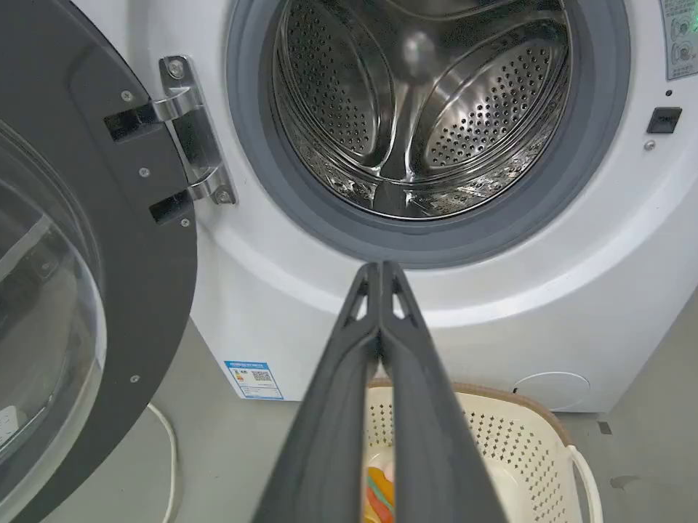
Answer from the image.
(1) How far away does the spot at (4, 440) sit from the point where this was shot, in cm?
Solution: About 30.0 cm
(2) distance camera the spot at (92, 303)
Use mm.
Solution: About 252 mm
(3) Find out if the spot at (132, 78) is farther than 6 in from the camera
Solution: Yes
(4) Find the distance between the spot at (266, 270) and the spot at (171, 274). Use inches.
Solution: About 4.4 in
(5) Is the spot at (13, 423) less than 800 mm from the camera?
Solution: Yes
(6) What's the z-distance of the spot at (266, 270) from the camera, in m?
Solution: About 0.438 m
